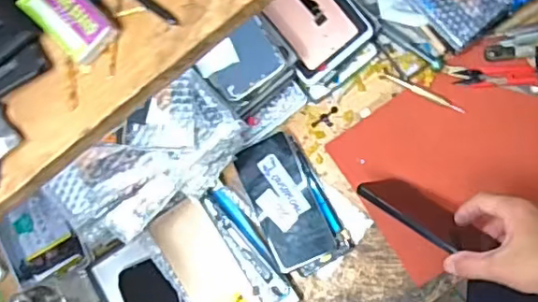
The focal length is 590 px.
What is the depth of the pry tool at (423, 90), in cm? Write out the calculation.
Edge pixels: (382, 73), (464, 112)
True size parallel to the image plane ≈ 11.1 cm
Size in pixels = sqrt((464 - 382)^2 + (112 - 73)^2) = 91 px
Depth = focal length * true size / size in pixels = 590 * 11.1 / 91 = 72.0 cm
